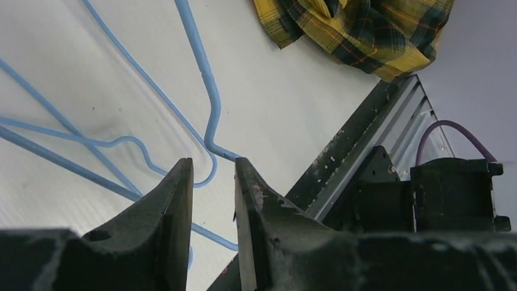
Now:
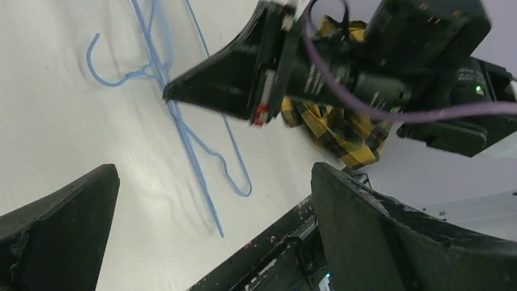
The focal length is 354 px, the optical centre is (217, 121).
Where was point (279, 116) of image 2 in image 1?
[258, 34]
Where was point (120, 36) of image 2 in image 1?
out of view
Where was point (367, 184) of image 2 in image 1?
[420, 92]
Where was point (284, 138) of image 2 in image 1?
[272, 69]
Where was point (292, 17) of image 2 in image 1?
moved
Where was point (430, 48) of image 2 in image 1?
moved
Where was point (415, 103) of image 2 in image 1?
moved
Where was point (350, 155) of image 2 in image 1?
[388, 66]
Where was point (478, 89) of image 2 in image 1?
moved
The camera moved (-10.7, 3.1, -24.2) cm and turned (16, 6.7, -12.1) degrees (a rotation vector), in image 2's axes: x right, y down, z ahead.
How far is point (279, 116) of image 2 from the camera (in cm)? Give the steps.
In image 1: (258, 34)
Lens distortion: small
With the camera's turn undone = (258, 34) rotated by (-16, -6.7, 12.1) degrees = (222, 140)
Disparity in x = 222 − 279 = -57 px
Pixels from centre = 222 − 217 = 5 px
Depth = (focal length × move right − pixels from centre × move ahead) ÷ disparity = (354 × (-10.7) − 5 × (-24.2)) ÷ (-57) = (-3787.8 − (-121)) ÷ (-57) = -3666.8 ÷ (-57) = 64.3 cm
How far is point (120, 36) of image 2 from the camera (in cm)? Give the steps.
In image 1: out of view, so can't triangulate
Estimated depth ≈ 41.8 cm
